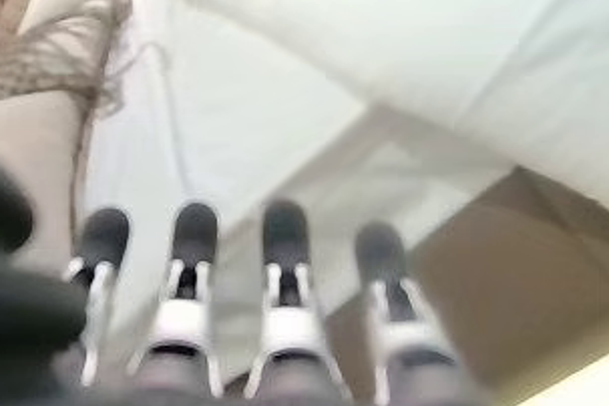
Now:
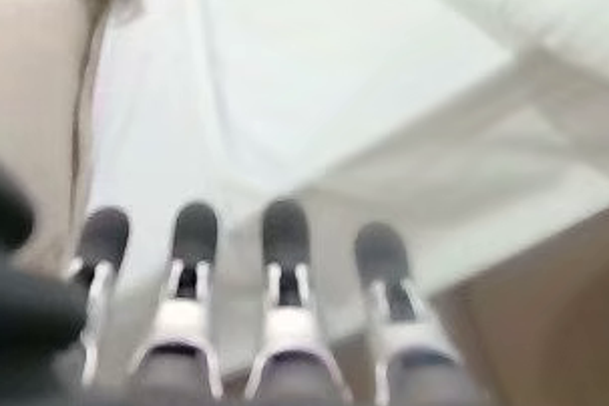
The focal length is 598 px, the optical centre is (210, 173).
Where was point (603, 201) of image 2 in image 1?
[456, 205]
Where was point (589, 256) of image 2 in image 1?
[458, 250]
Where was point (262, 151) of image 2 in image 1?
[212, 197]
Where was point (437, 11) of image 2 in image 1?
[322, 81]
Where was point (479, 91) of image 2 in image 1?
[351, 134]
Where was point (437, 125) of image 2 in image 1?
[328, 162]
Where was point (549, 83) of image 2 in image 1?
[392, 123]
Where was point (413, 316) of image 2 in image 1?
on the gripper
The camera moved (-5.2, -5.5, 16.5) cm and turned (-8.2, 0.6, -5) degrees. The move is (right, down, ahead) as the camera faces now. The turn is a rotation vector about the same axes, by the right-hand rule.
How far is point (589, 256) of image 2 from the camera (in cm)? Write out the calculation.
Match in image 1: (458, 250)
Lens distortion: small
Corrected for the turn = (458, 250) rotated by (8.2, -0.6, 5) degrees = (444, 185)
Shift in x = 444 − 589 = -145 px
Pixels from centre = 444 − 210 = 234 px
Depth = (focal length × move right − pixels from centre × move ahead) / shift = (598 × (-5.2) − 234 × 16.5) / (-145) = (-3109.6 − 3861) / (-145) = -6970.6 / (-145) = 48.1 cm
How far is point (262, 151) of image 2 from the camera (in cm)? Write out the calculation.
Match in image 1: (212, 197)
Lens distortion: small
Corrected for the turn = (212, 197) rotated by (8.2, -0.6, 5) degrees = (207, 111)
Shift in x = 207 − 262 = -55 px
Pixels from centre = 207 − 210 = -3 px
Depth = (focal length × move right − pixels from centre × move ahead) / shift = (598 × (-5.2) − (-3) × 16.5) / (-55) = (-3109.6 − (-49.5)) / (-55) = -3060.1 / (-55) = 55.6 cm
